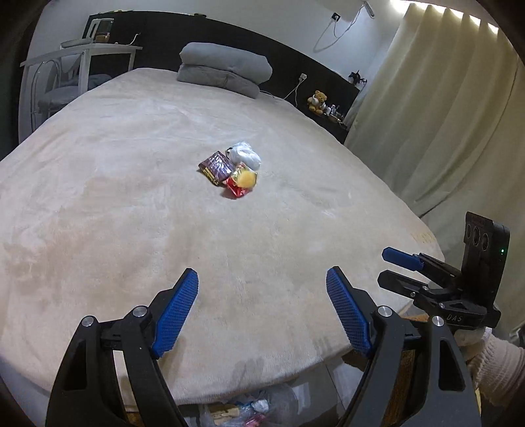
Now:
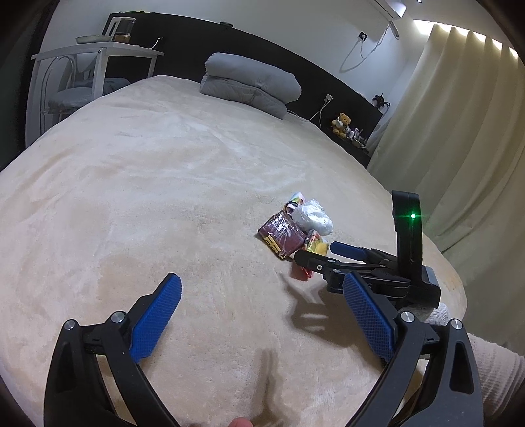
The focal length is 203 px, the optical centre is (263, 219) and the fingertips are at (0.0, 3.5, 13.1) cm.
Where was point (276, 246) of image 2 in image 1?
[211, 175]
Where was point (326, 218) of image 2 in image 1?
[253, 154]
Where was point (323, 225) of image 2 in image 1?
[250, 159]
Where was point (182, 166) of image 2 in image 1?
[150, 132]
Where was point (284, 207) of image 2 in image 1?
[225, 153]
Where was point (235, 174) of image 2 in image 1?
[189, 135]
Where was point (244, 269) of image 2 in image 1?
[182, 187]
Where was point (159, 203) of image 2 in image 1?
[130, 152]
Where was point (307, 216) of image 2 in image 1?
[237, 153]
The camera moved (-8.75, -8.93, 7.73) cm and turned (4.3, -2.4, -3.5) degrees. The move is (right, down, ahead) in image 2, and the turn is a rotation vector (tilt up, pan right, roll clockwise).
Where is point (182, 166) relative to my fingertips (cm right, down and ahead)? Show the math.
Match in image 1: (150, 132)
Lens distortion: too large to triangulate
Depth ≈ 31.2 cm
Right of the camera ≈ -13.5 cm
Down from the camera ≈ -8.8 cm
From the fingertips = (right, down, depth) - fingertips = (-13.5, -8.8, 31.2) - (0.0, 3.5, 13.1) = (-13.5, -12.3, 18.1) cm
Between the fingers? no
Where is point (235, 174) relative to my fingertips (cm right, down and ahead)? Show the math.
Match in image 1: (189, 135)
Lens distortion: too large to triangulate
Depth ≈ 35.9 cm
Right of the camera ≈ -5.2 cm
Down from the camera ≈ -8.1 cm
From the fingertips = (right, down, depth) - fingertips = (-5.2, -8.1, 35.9) - (0.0, 3.5, 13.1) = (-5.2, -11.6, 22.8) cm
Between the fingers? no
